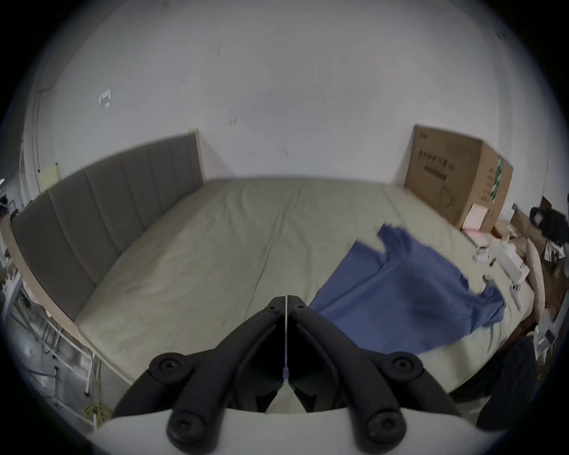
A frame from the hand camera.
Please report the distance between the lens and the spot at pixel column 414, row 207. Roughly is fine.
Answer: 739 mm
Tell me the distance from the viewpoint to the spot at pixel column 255, row 293. Roughly is fine.
Answer: 342 mm
From where this photo was taken, how far away is the spot at pixel column 197, row 345? Roughly is fine.
Answer: 234 mm
